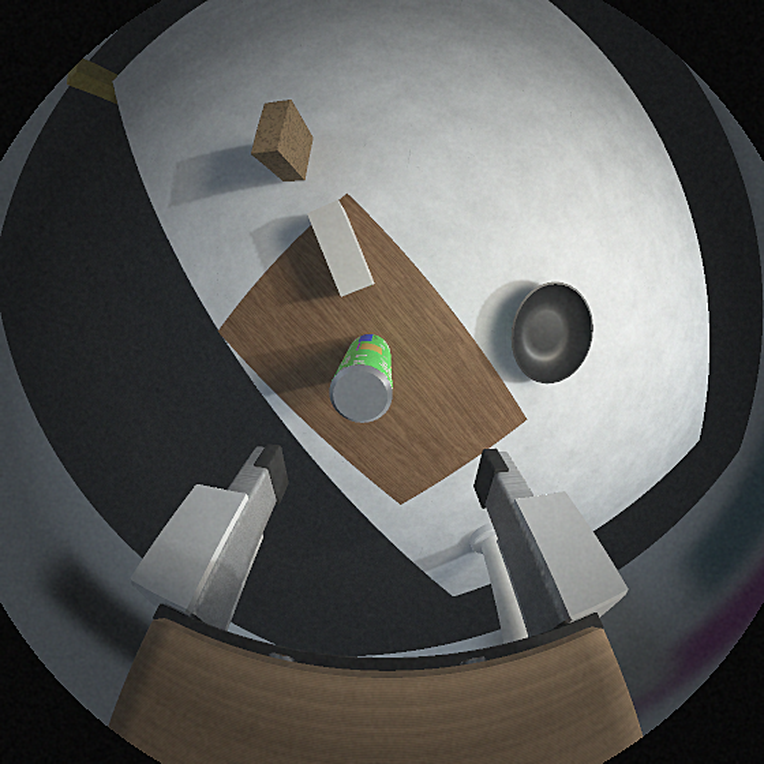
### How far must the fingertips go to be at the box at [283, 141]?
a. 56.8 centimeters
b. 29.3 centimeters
b.

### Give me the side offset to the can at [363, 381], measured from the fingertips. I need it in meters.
Left 0.016 meters.

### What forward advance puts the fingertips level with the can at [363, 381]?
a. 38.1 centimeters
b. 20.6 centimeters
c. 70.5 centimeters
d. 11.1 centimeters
d.

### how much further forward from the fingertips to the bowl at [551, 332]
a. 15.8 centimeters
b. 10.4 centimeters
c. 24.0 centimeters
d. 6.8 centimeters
c.

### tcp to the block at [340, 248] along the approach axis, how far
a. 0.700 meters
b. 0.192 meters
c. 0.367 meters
b.

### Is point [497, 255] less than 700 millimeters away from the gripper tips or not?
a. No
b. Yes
b.

